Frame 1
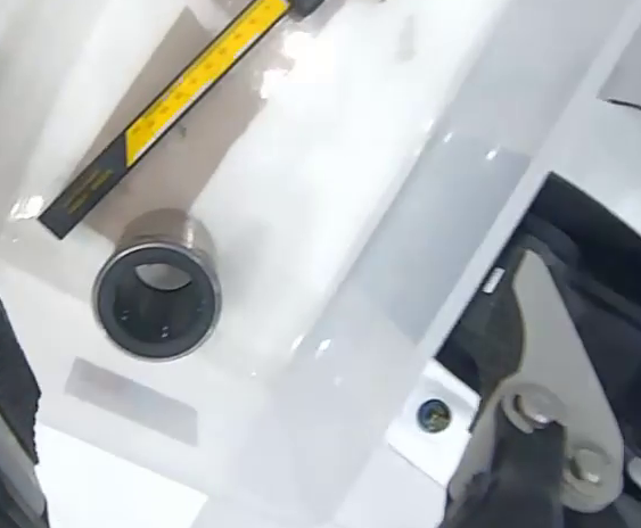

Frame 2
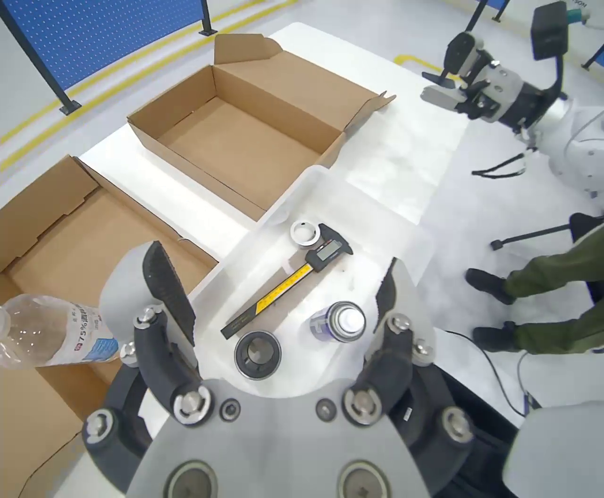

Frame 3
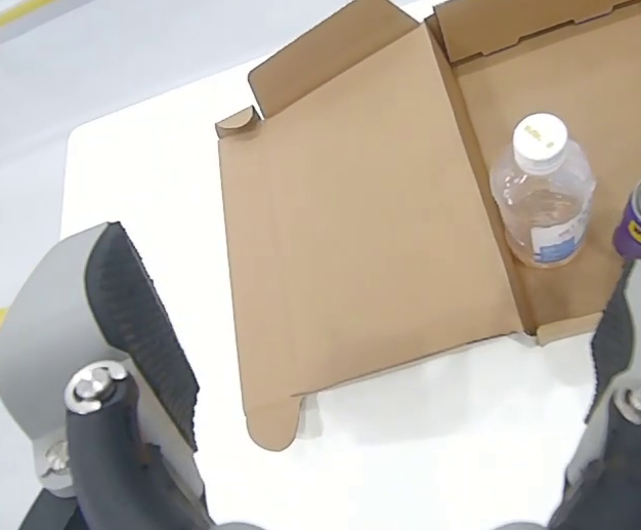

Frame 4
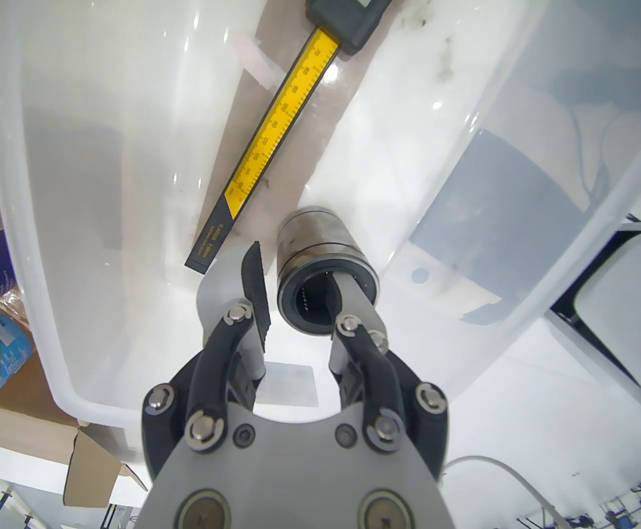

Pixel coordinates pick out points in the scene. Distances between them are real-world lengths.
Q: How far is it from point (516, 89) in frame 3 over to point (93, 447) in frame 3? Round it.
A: The distance is about 49 cm.
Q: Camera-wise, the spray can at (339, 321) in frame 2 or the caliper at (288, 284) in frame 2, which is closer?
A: The spray can is the nearer one.
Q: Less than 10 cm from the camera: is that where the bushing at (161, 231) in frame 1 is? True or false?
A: False
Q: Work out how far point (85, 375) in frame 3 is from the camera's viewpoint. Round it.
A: It's about 9 cm away.
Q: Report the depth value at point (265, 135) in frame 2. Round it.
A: Depth: 46 cm.
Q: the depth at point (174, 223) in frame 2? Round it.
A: Around 38 cm.
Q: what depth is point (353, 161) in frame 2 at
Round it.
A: I'd say 46 cm.
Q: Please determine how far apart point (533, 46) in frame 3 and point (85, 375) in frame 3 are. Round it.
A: Approximately 51 cm.
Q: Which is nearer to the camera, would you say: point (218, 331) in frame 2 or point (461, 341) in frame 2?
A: That would be point (218, 331) in frame 2.
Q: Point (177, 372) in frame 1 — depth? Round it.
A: Point (177, 372) in frame 1 sits about 30 cm away.
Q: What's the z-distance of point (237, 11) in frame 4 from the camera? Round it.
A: Its depth is about 11 cm.
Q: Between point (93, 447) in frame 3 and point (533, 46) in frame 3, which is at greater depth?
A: Point (533, 46) in frame 3 is farther.
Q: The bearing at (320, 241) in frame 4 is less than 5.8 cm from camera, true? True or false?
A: False
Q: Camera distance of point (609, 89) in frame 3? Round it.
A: Somewhere near 42 cm.
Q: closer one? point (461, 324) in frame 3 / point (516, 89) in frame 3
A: Point (461, 324) in frame 3, it seems.
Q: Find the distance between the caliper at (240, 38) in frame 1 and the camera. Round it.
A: 25 cm.
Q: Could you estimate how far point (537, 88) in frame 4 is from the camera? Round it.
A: Approximately 12 cm.
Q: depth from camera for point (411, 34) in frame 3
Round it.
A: The camera is 46 cm from point (411, 34) in frame 3.
